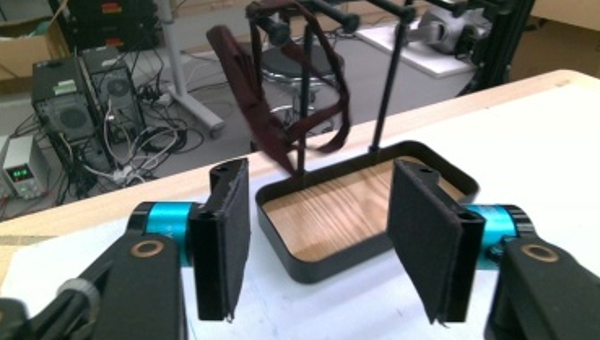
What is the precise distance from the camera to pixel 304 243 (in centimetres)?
30.7

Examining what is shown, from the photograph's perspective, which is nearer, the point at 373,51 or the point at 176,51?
the point at 176,51

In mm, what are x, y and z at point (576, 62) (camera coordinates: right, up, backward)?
(1373, 534, -1799)

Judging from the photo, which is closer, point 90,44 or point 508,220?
point 508,220

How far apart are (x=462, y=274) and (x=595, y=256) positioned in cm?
33.0

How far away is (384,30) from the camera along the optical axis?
2945 millimetres

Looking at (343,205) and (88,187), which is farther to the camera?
(88,187)

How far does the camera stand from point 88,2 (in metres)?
2.253

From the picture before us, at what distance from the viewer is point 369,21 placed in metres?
3.079

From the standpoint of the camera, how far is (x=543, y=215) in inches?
13.83

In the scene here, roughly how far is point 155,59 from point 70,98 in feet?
4.352

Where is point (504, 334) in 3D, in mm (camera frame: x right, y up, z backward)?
(41, -33, -72)

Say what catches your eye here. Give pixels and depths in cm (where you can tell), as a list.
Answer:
- tray (304, 264): 26.7 cm
- strap (267, 129)

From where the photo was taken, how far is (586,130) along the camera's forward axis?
18.84 inches

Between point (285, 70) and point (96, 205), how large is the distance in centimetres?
90.7

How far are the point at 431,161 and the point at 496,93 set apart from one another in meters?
0.306

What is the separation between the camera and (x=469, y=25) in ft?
7.751

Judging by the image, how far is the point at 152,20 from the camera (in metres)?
2.462
